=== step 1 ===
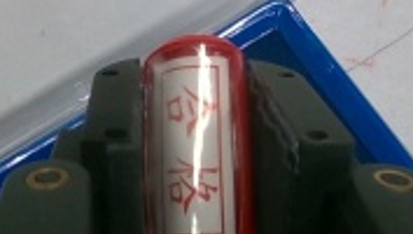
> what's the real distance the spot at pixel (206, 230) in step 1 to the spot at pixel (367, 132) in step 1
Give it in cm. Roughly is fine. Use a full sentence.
As the crow flies, the spot at pixel (206, 230) in step 1 to the spot at pixel (367, 132) in step 1 is 7 centimetres.
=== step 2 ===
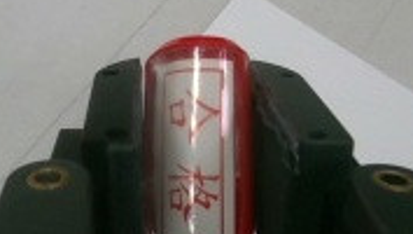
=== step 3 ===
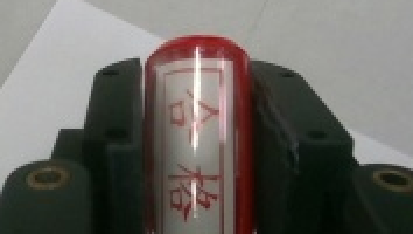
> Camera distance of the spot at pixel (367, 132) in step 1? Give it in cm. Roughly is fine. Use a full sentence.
The depth of the spot at pixel (367, 132) in step 1 is 15 centimetres.
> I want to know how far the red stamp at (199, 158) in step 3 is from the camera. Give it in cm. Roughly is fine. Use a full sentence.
Measured from the camera, the red stamp at (199, 158) in step 3 is 10 centimetres away.
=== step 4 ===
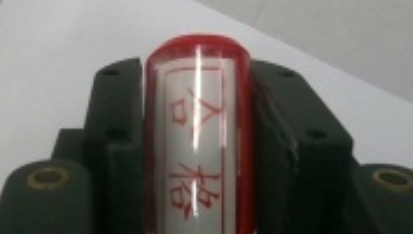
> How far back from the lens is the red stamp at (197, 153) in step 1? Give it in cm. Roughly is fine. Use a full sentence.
The camera is separated from the red stamp at (197, 153) in step 1 by 10 centimetres.
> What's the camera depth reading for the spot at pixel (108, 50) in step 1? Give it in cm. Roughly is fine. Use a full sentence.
In camera coordinates, the spot at pixel (108, 50) in step 1 has a depth of 16 centimetres.
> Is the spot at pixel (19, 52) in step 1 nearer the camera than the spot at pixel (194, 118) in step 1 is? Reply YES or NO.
NO
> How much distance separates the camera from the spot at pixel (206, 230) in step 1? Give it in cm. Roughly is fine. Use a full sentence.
From the look of it, the spot at pixel (206, 230) in step 1 is 10 centimetres from the camera.
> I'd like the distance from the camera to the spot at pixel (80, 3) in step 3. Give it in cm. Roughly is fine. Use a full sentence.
The range from the camera to the spot at pixel (80, 3) in step 3 is 18 centimetres.
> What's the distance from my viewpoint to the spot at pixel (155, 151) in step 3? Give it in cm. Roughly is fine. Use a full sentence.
The estimated depth of the spot at pixel (155, 151) in step 3 from the camera is 10 centimetres.
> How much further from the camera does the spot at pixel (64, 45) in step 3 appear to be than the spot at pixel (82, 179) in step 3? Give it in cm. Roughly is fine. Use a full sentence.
The range offset of the spot at pixel (64, 45) in step 3 beyond the spot at pixel (82, 179) in step 3 is 10 centimetres.
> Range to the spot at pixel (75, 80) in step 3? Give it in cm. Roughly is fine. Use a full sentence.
The distance from the camera to the spot at pixel (75, 80) in step 3 is 17 centimetres.
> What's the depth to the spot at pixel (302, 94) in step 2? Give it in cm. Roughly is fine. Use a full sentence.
The distance between the lens and the spot at pixel (302, 94) in step 2 is 10 centimetres.
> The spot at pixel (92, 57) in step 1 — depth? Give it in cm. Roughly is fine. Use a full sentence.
From the lens, the spot at pixel (92, 57) in step 1 is about 16 centimetres away.
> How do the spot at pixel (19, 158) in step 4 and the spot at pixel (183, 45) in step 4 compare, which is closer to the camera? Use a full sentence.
The nearer to the camera, of the spot at pixel (19, 158) in step 4 and the spot at pixel (183, 45) in step 4, is the spot at pixel (183, 45) in step 4.
